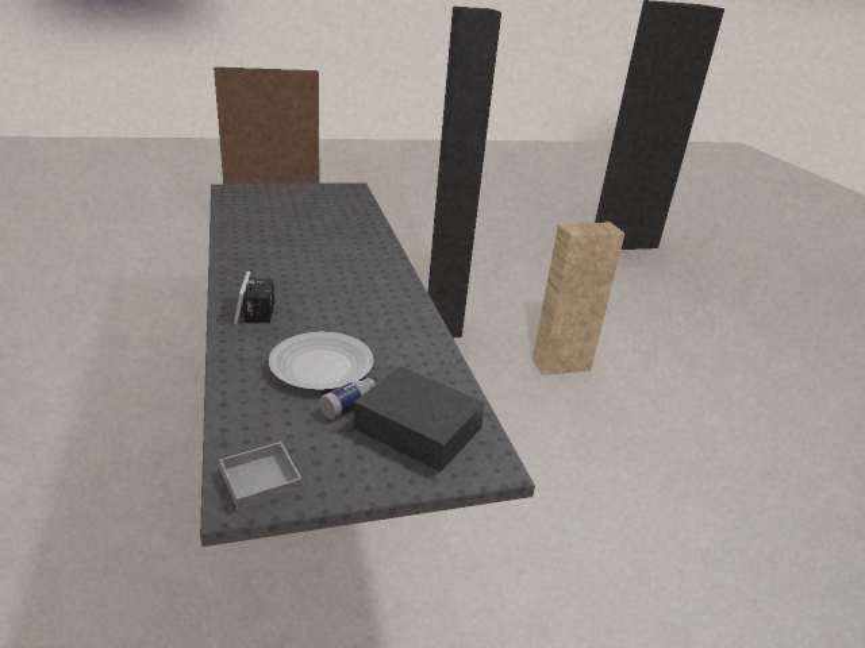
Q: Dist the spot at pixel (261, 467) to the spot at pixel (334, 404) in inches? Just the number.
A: 6.8
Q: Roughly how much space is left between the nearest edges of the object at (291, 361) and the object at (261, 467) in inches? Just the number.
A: 6.2
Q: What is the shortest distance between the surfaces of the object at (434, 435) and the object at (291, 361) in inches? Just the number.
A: 2.6
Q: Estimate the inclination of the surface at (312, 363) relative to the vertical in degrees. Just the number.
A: 90
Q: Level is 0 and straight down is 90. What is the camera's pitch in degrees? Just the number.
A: 30
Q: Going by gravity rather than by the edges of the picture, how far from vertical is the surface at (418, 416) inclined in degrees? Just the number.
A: 90
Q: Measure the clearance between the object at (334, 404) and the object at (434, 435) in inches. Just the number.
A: 0.8
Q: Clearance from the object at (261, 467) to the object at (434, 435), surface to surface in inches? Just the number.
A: 5.3
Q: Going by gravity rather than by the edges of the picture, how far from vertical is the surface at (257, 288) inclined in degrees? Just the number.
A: 90
